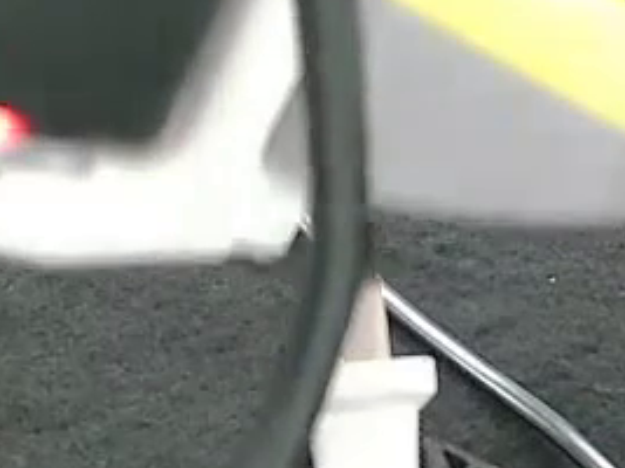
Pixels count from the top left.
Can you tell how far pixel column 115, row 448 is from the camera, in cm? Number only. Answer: 19.0
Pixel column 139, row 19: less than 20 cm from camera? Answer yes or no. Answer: Yes.
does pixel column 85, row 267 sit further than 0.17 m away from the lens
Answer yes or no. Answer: Yes.
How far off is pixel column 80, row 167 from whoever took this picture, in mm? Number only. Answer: 75
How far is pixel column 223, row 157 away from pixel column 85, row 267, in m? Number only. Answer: 0.142
